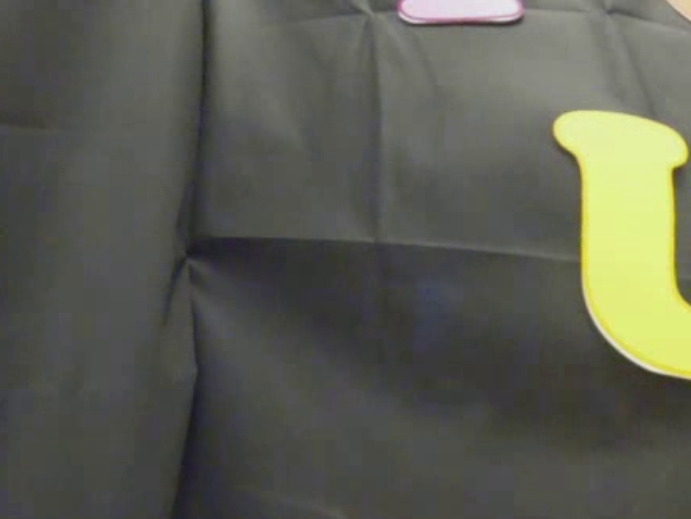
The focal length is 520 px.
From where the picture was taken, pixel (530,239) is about five hundred eighty-eight millimetres away.
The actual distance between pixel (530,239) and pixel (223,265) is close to four hundred twenty-five millimetres.
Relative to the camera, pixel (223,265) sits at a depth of seven hundred fifteen millimetres.
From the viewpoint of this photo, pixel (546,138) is five hundred ninety-six millimetres away.
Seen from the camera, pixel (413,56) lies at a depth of six hundred sixty-six millimetres.
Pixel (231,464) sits six hundred ninety-four millimetres from the camera.
